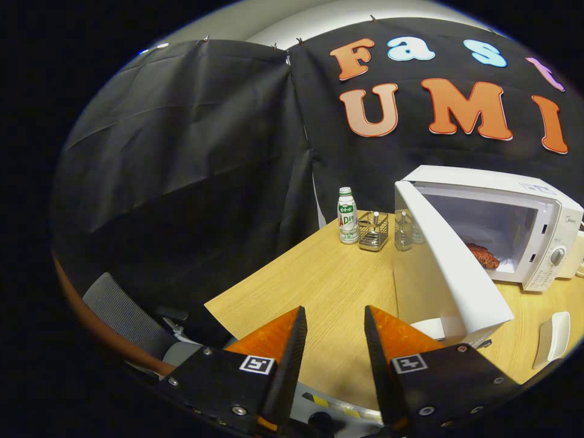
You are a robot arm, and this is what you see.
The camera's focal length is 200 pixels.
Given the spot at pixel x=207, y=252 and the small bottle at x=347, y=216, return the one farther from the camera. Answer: spot at pixel x=207, y=252
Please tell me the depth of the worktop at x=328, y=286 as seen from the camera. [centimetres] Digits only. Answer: 44.2
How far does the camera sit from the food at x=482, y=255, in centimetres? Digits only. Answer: 27.4
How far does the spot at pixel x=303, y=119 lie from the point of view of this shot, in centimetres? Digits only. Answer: 101.5
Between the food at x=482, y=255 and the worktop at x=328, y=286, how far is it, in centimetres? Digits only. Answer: 37.4
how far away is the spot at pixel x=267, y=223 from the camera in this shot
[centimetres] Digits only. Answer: 101.0
